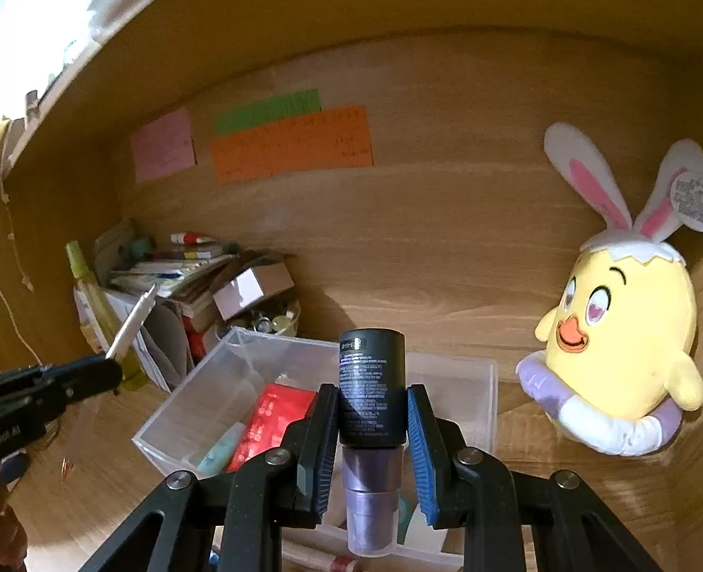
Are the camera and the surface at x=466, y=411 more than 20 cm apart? yes
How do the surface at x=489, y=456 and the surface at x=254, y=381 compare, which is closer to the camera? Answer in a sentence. The surface at x=489, y=456 is nearer the lens.
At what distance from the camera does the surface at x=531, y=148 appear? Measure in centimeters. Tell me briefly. Estimated at 25.0 cm.
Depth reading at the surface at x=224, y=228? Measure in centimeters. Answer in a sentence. I'd say 41.4 cm.
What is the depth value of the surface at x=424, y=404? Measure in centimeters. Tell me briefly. Around 10.0 cm.
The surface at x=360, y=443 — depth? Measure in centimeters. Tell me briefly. 10.1 cm, roughly.
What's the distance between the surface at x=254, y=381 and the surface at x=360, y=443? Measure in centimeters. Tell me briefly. Around 26.7 cm.
